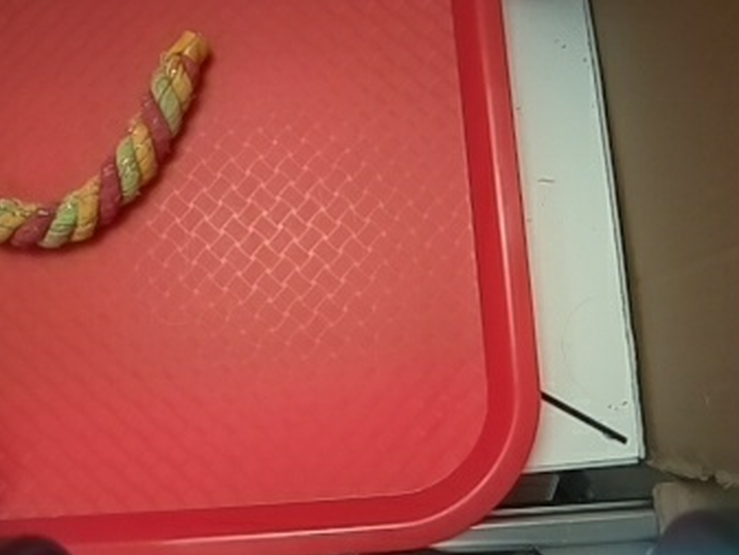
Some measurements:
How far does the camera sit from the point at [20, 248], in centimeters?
29.2 cm
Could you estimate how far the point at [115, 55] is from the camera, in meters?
0.304 m
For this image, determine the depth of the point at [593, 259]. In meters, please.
0.298 m
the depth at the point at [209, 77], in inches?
11.9 in
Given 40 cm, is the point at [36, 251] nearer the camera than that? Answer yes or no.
yes
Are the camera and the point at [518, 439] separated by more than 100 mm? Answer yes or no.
yes
